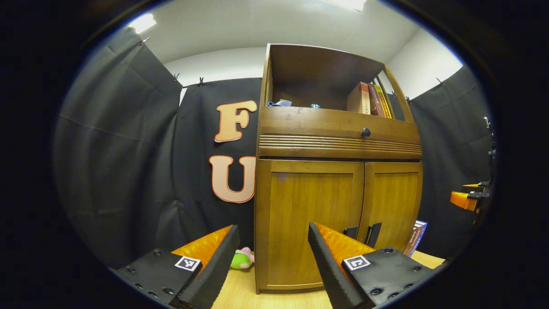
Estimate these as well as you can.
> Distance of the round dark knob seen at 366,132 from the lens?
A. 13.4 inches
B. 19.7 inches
A
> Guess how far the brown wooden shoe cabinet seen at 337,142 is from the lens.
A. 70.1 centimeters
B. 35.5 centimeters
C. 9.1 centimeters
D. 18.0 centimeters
B
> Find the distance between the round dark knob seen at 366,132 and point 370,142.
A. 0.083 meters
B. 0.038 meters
B
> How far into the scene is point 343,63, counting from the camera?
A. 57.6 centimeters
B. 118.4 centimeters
A
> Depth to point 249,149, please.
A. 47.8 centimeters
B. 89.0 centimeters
B
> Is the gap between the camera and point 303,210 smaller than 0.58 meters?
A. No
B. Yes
B
